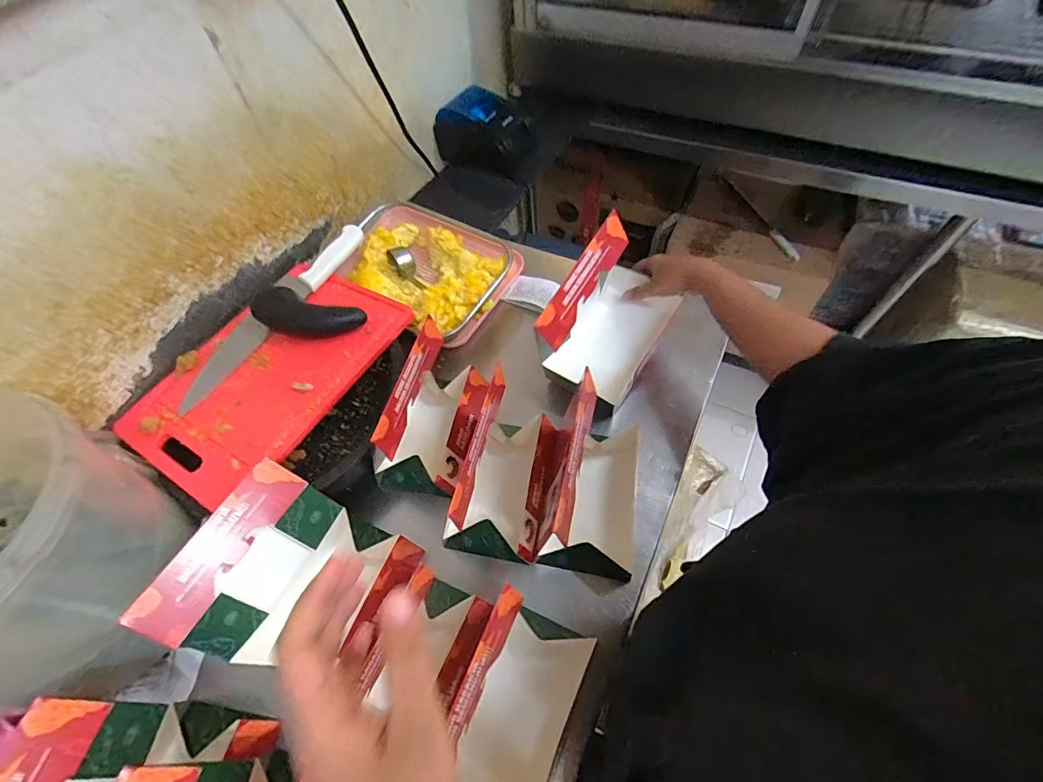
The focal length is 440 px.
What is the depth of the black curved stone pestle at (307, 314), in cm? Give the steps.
Edge pixels: (254, 297), (359, 328)
Physical size ≈ 15.1 cm
Size in pixels = sqrt((359 - 254)^2 + (328 - 297)^2) = 109 px
Distance = focal length * physical size / size in pixels = 440 * 15.1 / 109 = 61.0 cm
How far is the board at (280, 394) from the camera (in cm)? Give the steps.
Edge pixels: (164, 476), (366, 289)
Physical size ≈ 38.0 cm
Size in pixels = sqrt((366 - 164)^2 + (476 - 289)^2) = 275 px
Distance = focal length * physical size / size in pixels = 440 * 38.0 / 275 = 60.8 cm
